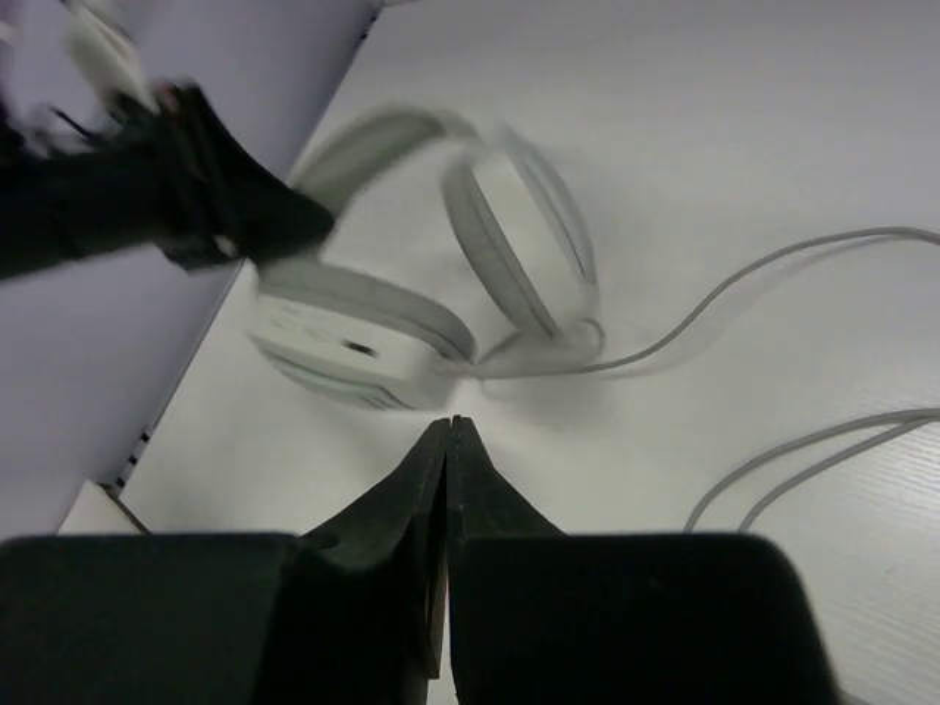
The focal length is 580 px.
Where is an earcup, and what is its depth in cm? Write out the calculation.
Location: (304, 279)
Edges: (363, 319), (377, 280)
Size in pixels = sqrt((377 - 363)**2 + (319 - 280)**2) = 41 px
True size ~ 1.9 cm
Depth = focal length * true size / size in pixels = 580 * 1.9 / 41 = 26.9 cm
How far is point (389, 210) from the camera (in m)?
0.588
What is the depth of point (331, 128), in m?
0.718
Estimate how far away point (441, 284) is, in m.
0.509
